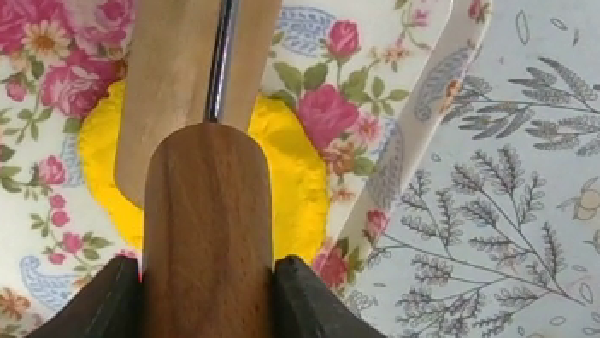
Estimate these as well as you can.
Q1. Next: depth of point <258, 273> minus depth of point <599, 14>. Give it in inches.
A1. -6.5in

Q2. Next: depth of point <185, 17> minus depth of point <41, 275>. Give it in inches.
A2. -4.2in

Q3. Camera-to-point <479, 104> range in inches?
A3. 11.8in

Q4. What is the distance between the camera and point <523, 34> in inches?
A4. 11.5in

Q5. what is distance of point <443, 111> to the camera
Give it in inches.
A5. 11.7in

